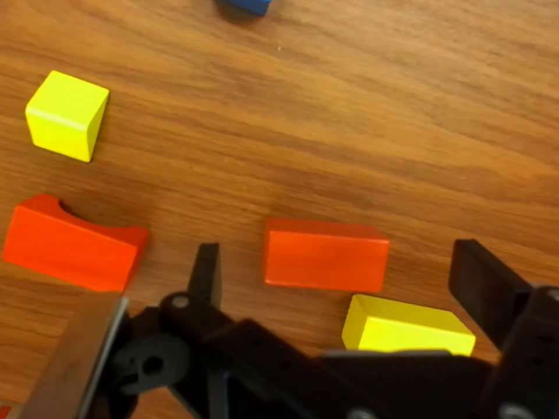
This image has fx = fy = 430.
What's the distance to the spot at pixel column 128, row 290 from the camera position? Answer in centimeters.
24.2 centimeters or so.
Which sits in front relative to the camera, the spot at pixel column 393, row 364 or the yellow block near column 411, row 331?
It's the spot at pixel column 393, row 364.
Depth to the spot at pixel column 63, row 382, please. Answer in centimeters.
That's 8.5 centimeters.
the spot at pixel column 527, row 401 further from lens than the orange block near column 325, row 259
no
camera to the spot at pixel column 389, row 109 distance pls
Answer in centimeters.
Close to 22.9 centimeters.
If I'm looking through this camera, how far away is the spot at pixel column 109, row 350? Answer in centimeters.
Approximately 9.6 centimeters.
